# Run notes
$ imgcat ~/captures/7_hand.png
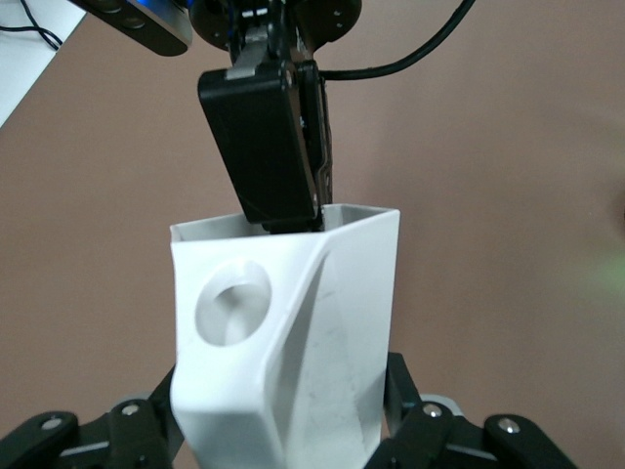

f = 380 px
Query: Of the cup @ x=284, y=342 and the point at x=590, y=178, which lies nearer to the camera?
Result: The cup @ x=284, y=342.
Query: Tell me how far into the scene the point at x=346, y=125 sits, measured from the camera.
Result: 22.5 inches.
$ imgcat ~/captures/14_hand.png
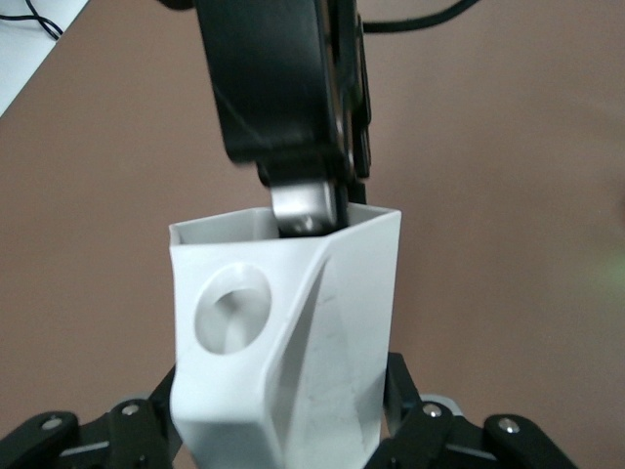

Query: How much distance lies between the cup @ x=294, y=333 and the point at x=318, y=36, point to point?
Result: 3.3 inches.
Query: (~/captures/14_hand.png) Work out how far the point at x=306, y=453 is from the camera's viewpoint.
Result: 5.0 inches.
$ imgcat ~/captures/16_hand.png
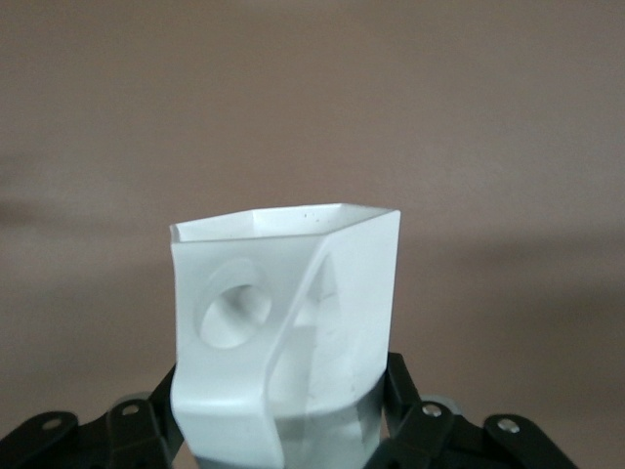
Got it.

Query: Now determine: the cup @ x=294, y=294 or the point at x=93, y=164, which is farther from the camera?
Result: The point at x=93, y=164.
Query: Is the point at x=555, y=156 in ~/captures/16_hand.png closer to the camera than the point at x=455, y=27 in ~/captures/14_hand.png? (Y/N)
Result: Y.
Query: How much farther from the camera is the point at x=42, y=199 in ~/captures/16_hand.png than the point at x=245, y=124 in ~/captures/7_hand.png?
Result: 12.2 inches.
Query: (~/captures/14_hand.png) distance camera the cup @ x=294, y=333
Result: 4.4 inches.
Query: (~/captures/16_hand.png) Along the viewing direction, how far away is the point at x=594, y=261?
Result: 20.2 inches.
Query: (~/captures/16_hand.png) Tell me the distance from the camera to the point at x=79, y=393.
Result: 17.9 inches.
